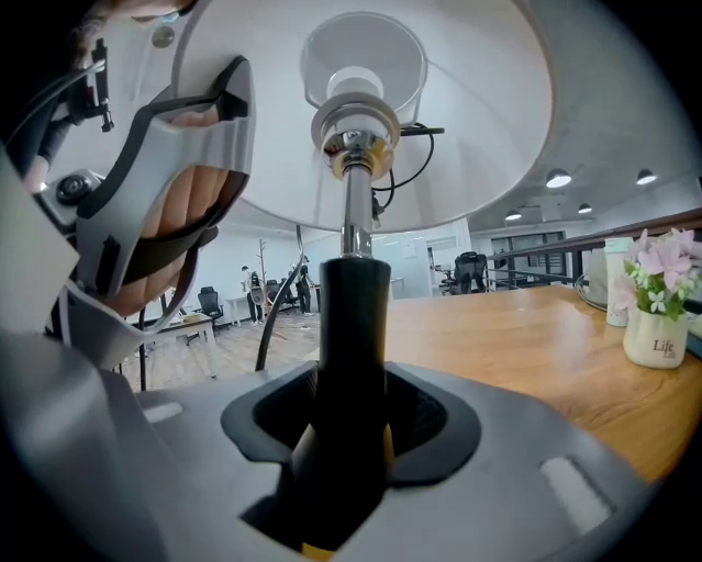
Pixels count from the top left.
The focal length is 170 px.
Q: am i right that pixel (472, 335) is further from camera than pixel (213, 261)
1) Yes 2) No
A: 2)
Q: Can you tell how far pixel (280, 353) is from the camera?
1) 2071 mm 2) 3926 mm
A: 1)
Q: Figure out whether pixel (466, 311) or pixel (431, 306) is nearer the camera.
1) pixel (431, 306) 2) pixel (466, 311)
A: 2)
